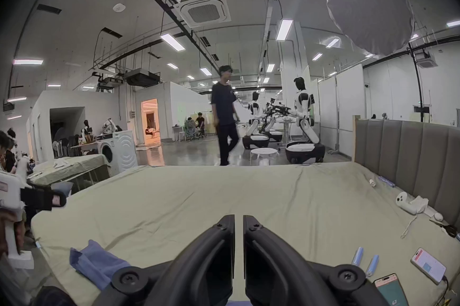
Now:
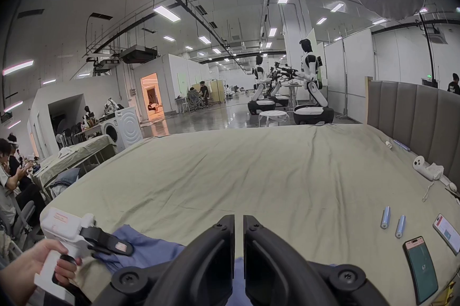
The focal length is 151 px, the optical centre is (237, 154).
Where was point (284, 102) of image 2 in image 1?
[278, 137]
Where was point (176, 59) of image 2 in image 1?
[177, 87]
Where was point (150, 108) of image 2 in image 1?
[147, 132]
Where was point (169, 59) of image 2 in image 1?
[171, 87]
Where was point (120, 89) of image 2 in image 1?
[120, 110]
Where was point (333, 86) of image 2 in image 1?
[325, 121]
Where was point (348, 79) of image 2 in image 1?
[340, 114]
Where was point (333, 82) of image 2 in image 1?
[325, 117]
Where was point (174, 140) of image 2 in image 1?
[166, 172]
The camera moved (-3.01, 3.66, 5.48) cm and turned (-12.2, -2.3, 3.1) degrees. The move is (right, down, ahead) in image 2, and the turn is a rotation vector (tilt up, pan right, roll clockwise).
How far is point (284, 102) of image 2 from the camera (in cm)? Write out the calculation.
Match in image 1: (278, 137)
Lens distortion: small
Without the rotation = (278, 137) rotated by (12.2, 2.3, -3.1) degrees = (285, 100)
Disparity in y = 100 - 102 = -2 px, too small to triangulate
Estimated depth ≈ 470.1 cm
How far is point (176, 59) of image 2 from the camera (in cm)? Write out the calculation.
Match in image 1: (177, 87)
Lens distortion: too large to triangulate
Estimated depth ≈ 625.1 cm
